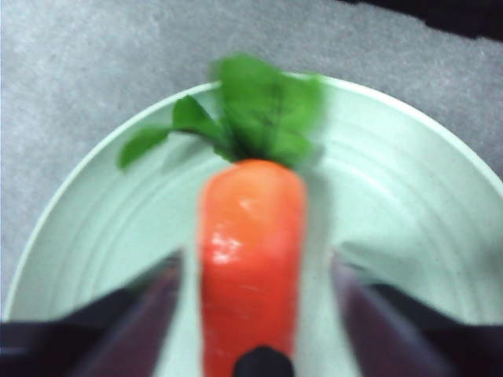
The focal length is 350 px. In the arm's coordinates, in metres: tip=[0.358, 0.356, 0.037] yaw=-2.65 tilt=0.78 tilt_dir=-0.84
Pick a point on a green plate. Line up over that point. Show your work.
Green plate: at (405, 202)
Where the gripper would land: (257, 255)
Offset right in the picture ~ 0.057 m
Offset up in the picture ~ 0.023 m
Picture right, in the arm's axes = (cos(yaw), sin(yaw)) = (cos(-2.65), sin(-2.65)) = (-0.882, -0.472)
Picture up, in the arm's axes = (-sin(yaw), cos(yaw)) = (0.472, -0.882)
Move = offset right * picture right + offset up * picture up = 0.057 * (-0.882, -0.472) + 0.023 * (0.472, -0.882) = (-0.039, -0.047) m
Goal = tip + move = (0.358, 0.356) + (-0.039, -0.047) = (0.319, 0.309) m
Length of the move = sqrt((-0.039)**2 + (-0.047)**2) = 0.061 m
Lined up before moving (within 0.02 m)? 0.061 >= 0.02, so no
